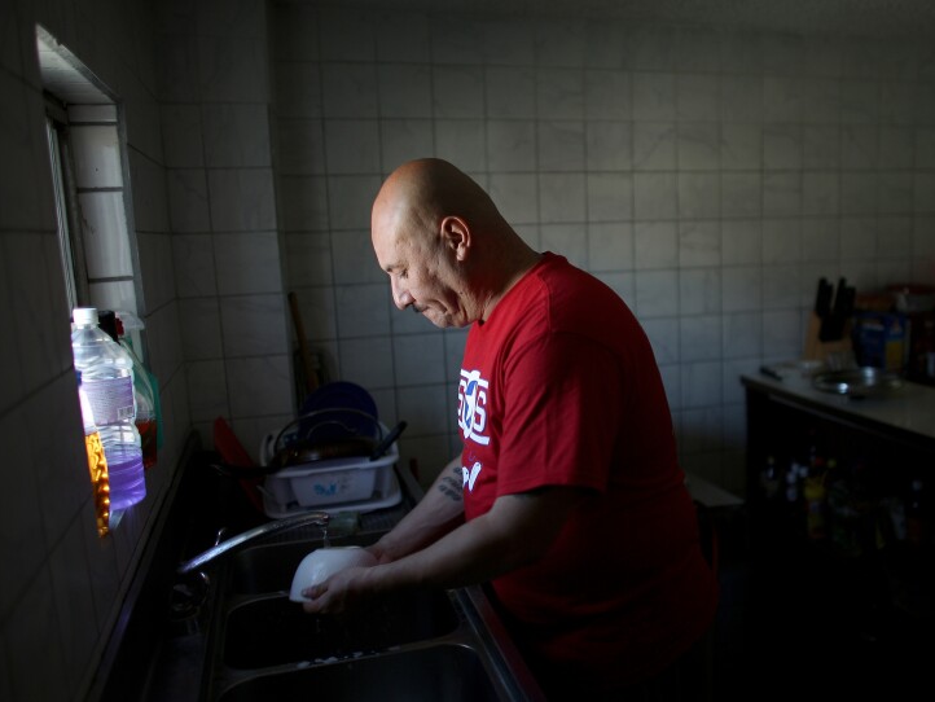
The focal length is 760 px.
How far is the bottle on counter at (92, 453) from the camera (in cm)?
95.8
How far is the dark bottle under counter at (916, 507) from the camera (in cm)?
226.8
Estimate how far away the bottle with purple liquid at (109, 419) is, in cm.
106.9
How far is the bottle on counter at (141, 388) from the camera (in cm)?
121.5
